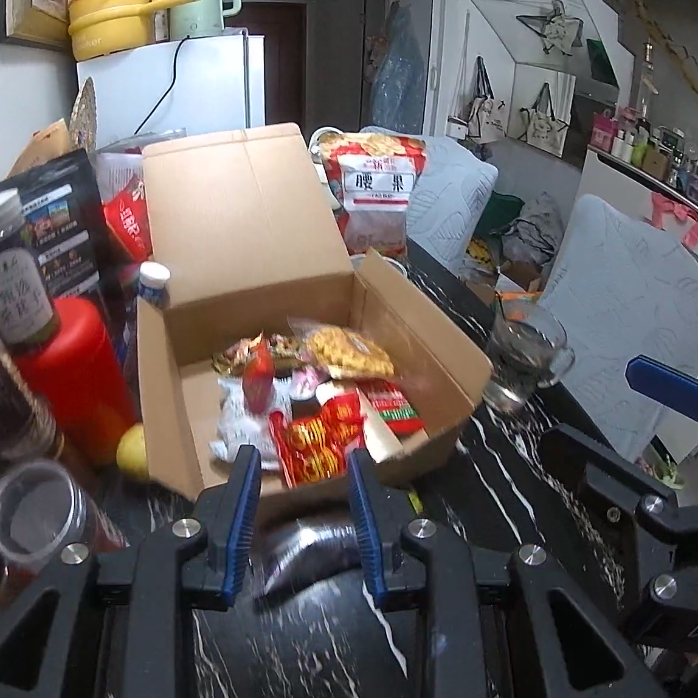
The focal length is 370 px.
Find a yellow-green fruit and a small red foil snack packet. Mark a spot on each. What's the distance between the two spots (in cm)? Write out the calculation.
Yellow-green fruit: at (131, 455), depth ≈ 30.0 cm
Small red foil snack packet: at (313, 447), depth ≈ 32.1 cm
Offset in the image plane ≈ 16.2 cm
Depth offset = 32.1 - 30.0 = 2.1 cm
Total distance = sqrt(offset in the image plane^2 + depth offset^2) = sqrt(16.2^2 + 2.1^2) = 16.3 cm
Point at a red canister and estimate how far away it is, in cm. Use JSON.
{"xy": [76, 373], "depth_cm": 26.4}
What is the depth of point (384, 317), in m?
0.409
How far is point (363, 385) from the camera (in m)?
0.384
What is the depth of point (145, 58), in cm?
66.2
